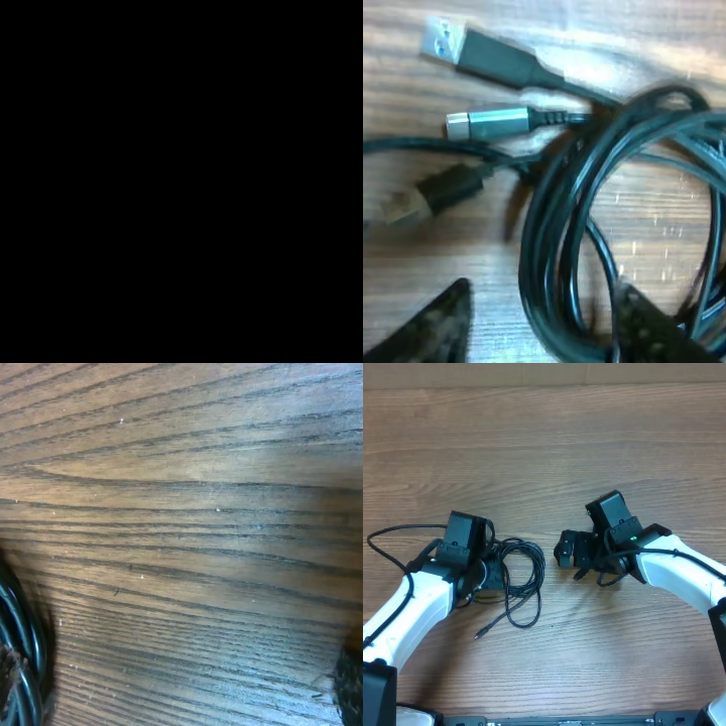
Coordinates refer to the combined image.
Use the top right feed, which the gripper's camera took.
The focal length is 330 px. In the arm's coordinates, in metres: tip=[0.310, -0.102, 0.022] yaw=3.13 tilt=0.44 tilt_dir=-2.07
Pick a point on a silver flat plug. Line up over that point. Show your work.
Silver flat plug: pixel (443, 37)
Spot straight below the gripper: (537, 282)
Offset right in the picture ≈ -0.030 m
Offset up in the picture ≈ 0.080 m
Picture right, in the arm's axes = (cos(yaw), sin(yaw)) = (cos(3.13), sin(3.13)) = (-1.000, 0.012)
Picture up, in the arm's axes = (-sin(yaw), cos(yaw)) = (-0.012, -1.000)
Move = offset right · picture right + offset up · picture up = -0.030 · (-1.000, 0.012) + 0.080 · (-0.012, -1.000) = (0.029, -0.080) m
Target = tip + move = (0.310, -0.102) + (0.029, -0.080) = (0.339, -0.182) m
Distance to move = √(0.029² + (-0.080)²) = 0.085 m
Already lined up (within 0.02 m)? 0.085 ≥ 0.02, so no
